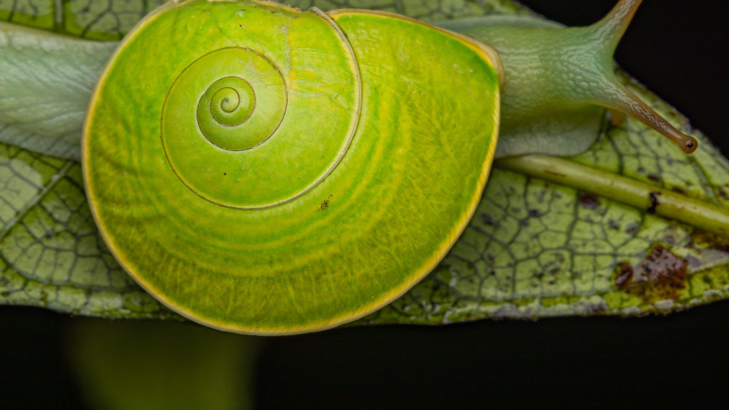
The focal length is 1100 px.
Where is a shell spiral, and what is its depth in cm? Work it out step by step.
Location: (285, 157)
Edge pixels: (85, 179), (494, 138)
Span in the image = √((494 − 85)² + (179 − 138)²) = 411 px
Real span ≈ 3.0 cm
Depth = focal length × real span ÷ span in the image = 1100 × 3.0 ÷ 411 = 8.0 cm
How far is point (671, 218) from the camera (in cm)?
8.8
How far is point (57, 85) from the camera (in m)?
0.090
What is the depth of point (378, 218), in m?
0.080
